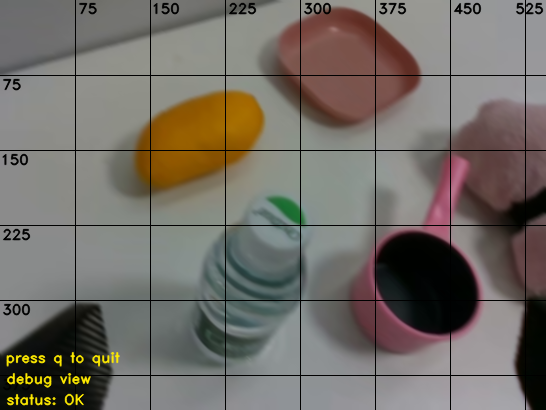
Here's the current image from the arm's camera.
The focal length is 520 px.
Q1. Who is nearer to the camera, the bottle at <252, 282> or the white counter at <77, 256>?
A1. The bottle at <252, 282> and the white counter at <77, 256> differ in depth, and the closer of them is the bottle.

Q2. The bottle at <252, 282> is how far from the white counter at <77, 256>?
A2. The Euclidean distance from the white counter at <77, 256> to the bottle at <252, 282> measures 159 millimetres.

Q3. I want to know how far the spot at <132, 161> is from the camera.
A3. The range from the camera to the spot at <132, 161> is 409 millimetres.

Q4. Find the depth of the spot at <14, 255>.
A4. The distance between the camera and the spot at <14, 255> comes out to 355 millimetres.

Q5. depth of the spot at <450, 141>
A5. The spot at <450, 141> sits 466 millimetres from the camera.

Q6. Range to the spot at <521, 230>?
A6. The spot at <521, 230> appears at a camera distance of 421 millimetres.

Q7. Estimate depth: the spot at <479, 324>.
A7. The distance from the camera to the spot at <479, 324> is 391 millimetres.

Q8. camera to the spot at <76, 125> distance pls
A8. The spot at <76, 125> has a depth from the camera of 416 millimetres.

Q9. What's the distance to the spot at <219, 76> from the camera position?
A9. The spot at <219, 76> sits 470 millimetres from the camera.

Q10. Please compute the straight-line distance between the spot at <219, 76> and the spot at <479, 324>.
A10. Measured point to point, the spot at <219, 76> and the spot at <479, 324> are 298 millimetres apart.

